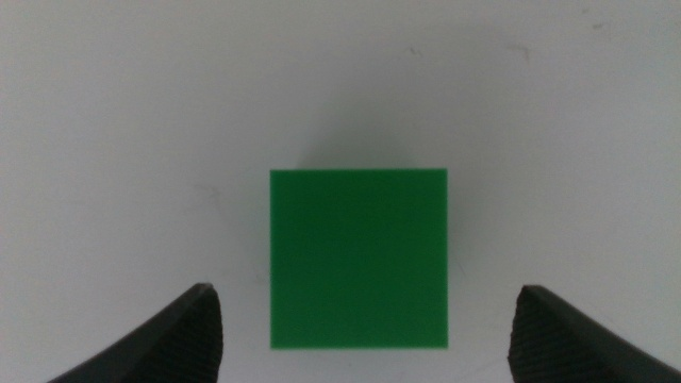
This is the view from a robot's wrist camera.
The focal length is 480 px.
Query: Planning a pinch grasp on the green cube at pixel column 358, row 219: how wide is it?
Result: 5.3 centimeters
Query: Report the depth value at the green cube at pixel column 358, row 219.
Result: 13.8 centimeters
